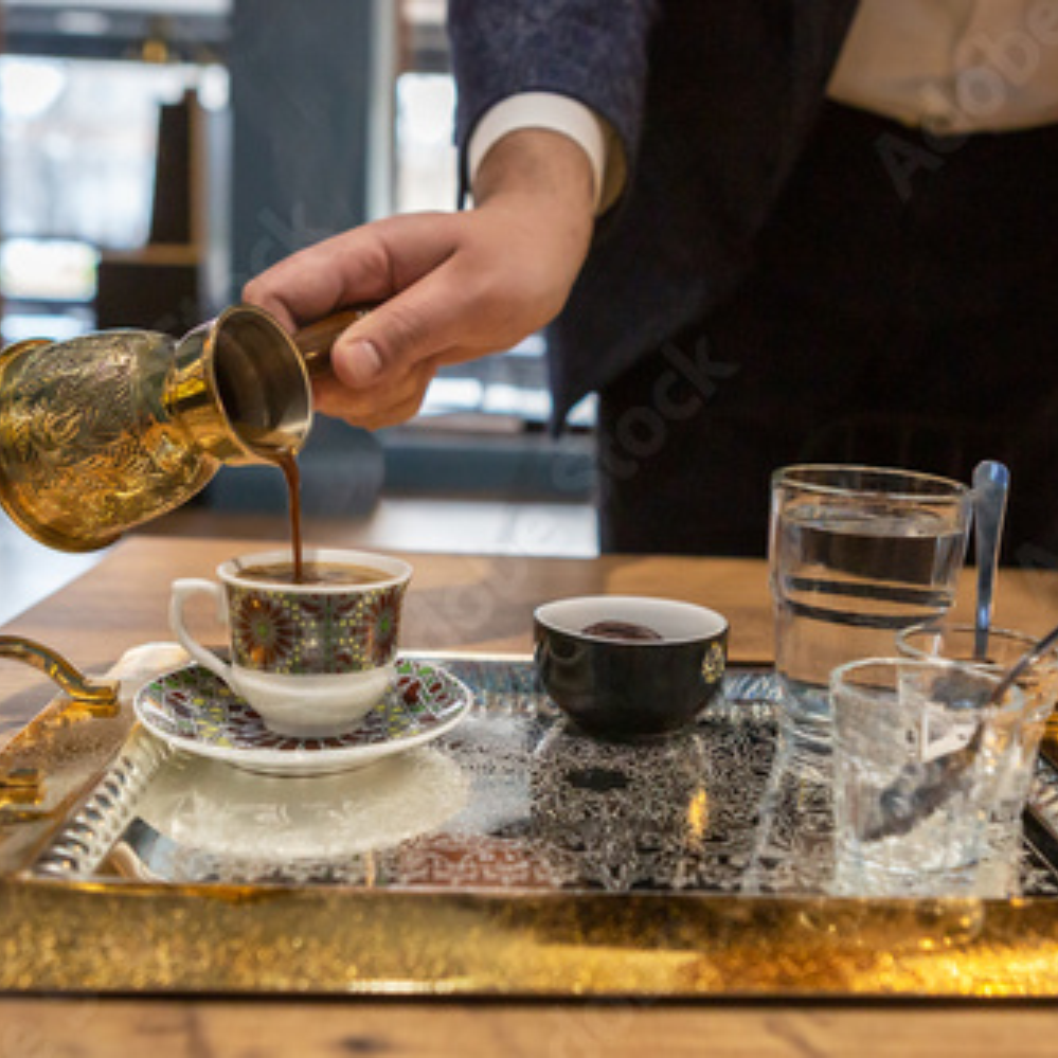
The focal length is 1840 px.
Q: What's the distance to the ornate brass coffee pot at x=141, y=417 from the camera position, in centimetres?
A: 60.5 cm, roughly.
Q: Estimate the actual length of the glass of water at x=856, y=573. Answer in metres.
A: Approximately 0.099 m.
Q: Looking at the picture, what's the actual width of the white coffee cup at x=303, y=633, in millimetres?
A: I'd say 62 mm.
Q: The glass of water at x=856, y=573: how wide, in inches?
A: Best guess: 2.7 in.
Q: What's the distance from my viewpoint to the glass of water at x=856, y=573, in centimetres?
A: 65.2 cm, roughly.
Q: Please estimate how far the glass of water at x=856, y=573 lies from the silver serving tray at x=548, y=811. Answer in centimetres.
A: Straight line: 15.3 cm.
